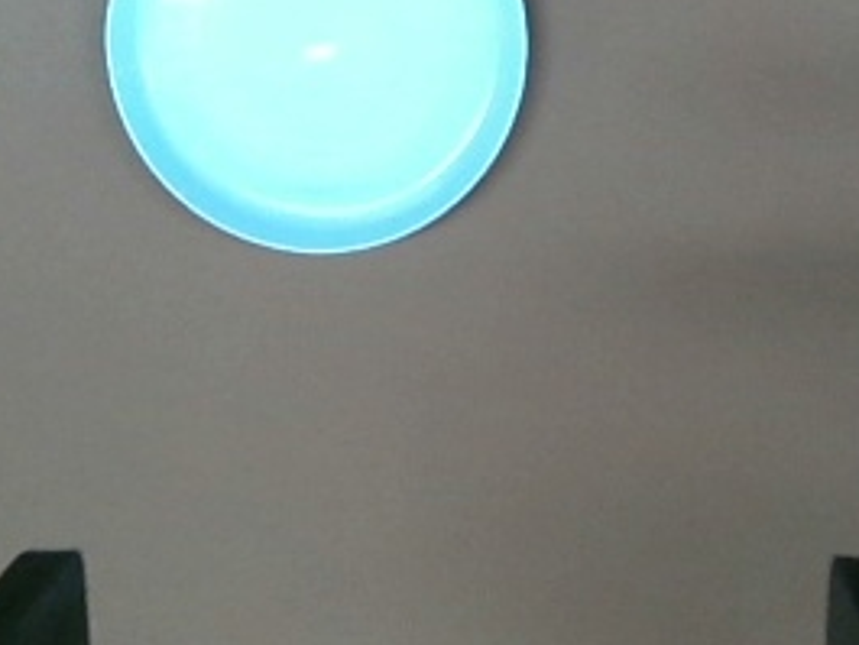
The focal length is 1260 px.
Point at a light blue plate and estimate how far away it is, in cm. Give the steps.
Location: (312, 8)
Edge pixels: (108, 42), (526, 42)
Size in the image = 526 - 108 = 418 px
Physical size ≈ 18.7 cm
Distance from the camera = focal length * physical size / size in the image = 1260 * 18.7 / 418 = 56.4 cm
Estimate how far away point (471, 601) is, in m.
0.607
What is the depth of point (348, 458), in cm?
59.8
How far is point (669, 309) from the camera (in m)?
0.586
